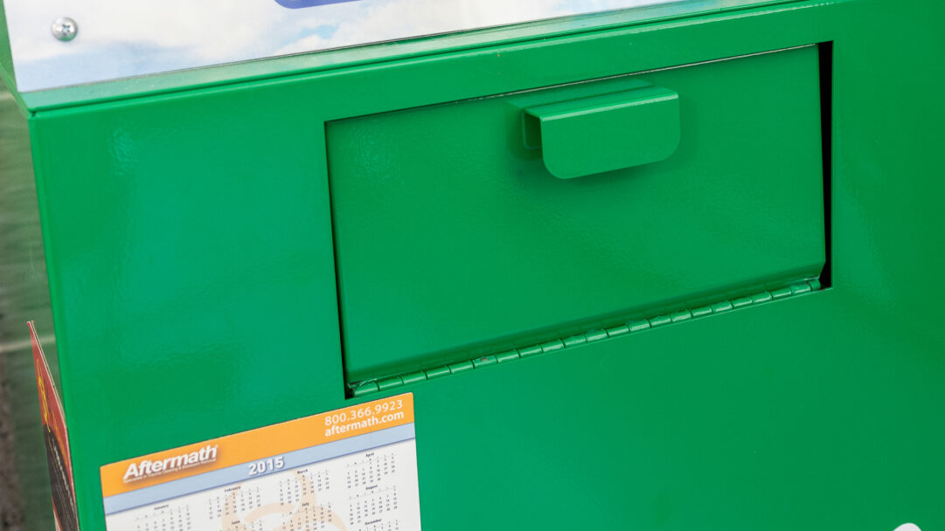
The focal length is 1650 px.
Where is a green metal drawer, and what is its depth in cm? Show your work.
Position in the image: (572, 209)
Endpoints: (339, 262), (823, 146)
Size in the image = √((823 − 339)² + (262 − 146)²) = 498 px
Actual size ≈ 24.2 cm
Depth = focal length × actual size ÷ size in the image = 1650 × 24.2 ÷ 498 = 80.2 cm
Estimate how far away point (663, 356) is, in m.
0.85
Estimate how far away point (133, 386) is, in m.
0.74
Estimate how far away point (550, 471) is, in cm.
82.6
